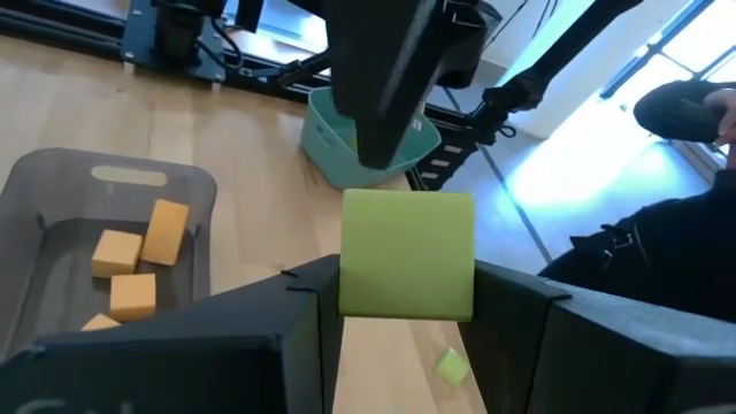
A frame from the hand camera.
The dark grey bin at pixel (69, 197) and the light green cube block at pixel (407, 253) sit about 366 mm from each other.
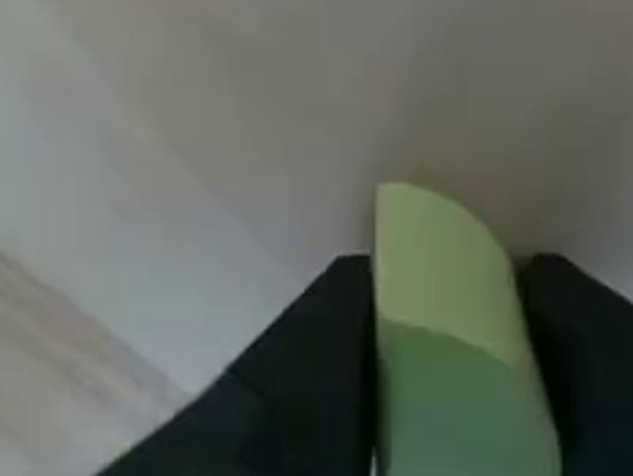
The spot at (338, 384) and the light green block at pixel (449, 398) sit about 15 mm from each other.
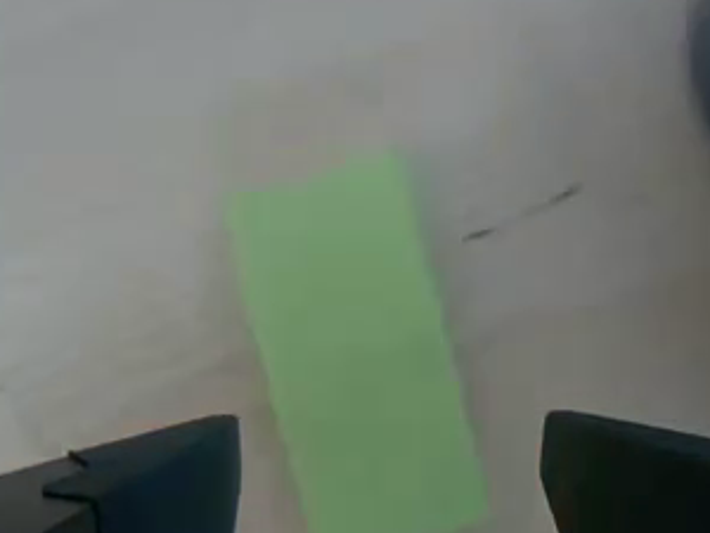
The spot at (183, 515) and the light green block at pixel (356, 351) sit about 50 mm from each other.
